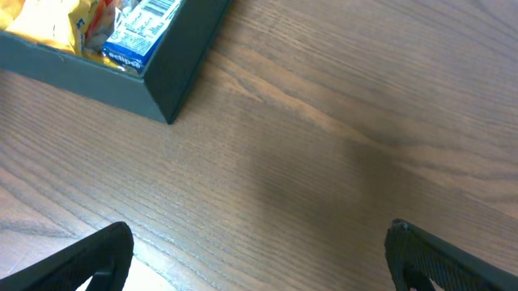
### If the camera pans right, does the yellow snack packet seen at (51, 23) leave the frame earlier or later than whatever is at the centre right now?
earlier

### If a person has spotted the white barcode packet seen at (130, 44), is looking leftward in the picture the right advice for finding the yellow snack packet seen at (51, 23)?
yes

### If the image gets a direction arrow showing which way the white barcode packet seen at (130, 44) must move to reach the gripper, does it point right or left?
right

